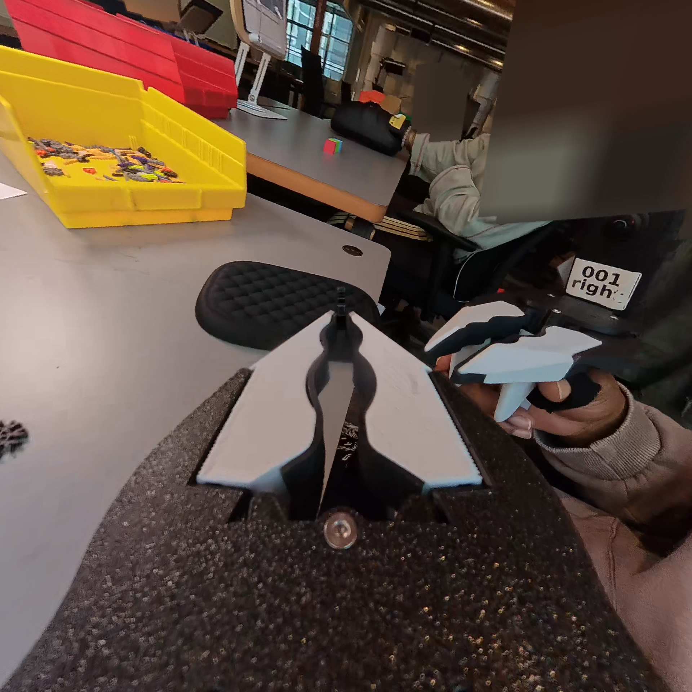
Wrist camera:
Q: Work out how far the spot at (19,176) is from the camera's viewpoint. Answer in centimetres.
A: 34.7
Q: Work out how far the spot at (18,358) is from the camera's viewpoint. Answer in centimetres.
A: 18.8
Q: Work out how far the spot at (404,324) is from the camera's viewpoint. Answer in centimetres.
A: 132.7
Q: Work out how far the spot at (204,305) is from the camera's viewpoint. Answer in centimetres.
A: 25.2
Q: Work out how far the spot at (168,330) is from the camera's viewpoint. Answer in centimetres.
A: 24.1
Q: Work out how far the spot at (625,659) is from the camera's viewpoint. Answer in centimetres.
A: 4.2
